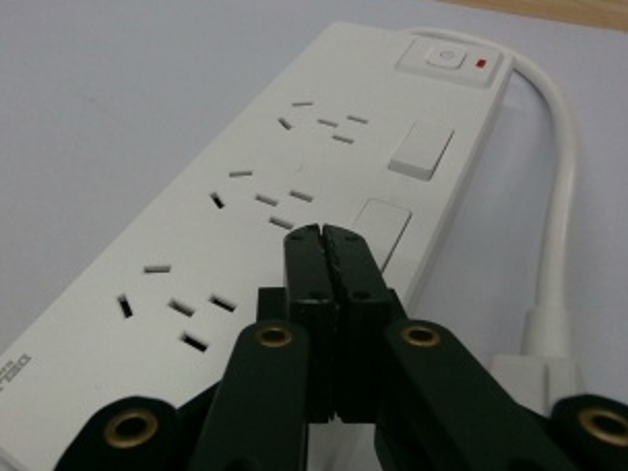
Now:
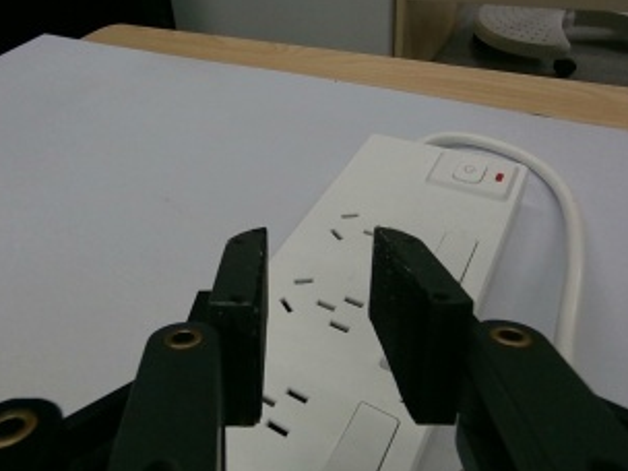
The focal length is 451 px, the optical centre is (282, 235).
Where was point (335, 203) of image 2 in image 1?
[285, 91]
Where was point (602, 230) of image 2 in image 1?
[593, 131]
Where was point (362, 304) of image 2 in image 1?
[311, 199]
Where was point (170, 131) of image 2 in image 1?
[102, 28]
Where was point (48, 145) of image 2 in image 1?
out of view
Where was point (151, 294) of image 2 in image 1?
[62, 201]
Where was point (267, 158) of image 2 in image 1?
[213, 56]
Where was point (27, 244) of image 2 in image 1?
out of view
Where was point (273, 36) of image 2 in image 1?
out of view
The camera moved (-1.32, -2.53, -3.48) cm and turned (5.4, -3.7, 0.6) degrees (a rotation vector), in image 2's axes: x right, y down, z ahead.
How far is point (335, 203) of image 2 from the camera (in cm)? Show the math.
In image 1: (285, 91)
Lens distortion: small
Without the rotation = (285, 91) rotated by (-5.4, 3.7, -0.6) degrees = (313, 136)
Disparity in y = 136 - 203 = -67 px
Pixels from centre = 136 - 235 = -99 px
Depth = (focal length * move down - pixels from centre * move ahead) / disparity = (451 * (-2.53) - (-99) * (-3.48)) / (-67) = (-1141.03 - 344.52) / (-67) = -1485.55 / (-67) = 22.2 cm
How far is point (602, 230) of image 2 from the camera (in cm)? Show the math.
In image 1: (593, 131)
Lens distortion: small
Without the rotation = (593, 131) rotated by (-5.4, 3.7, -0.6) degrees = (631, 168)
Disparity in y = 168 - 230 = -62 px
Pixels from centre = 168 - 235 = -67 px
Depth = (focal length * move down - pixels from centre * move ahead) / disparity = (451 * (-2.53) - (-67) * (-3.48)) / (-62) = (-1141.03 - 233.16) / (-62) = -1374.19 / (-62) = 22.2 cm
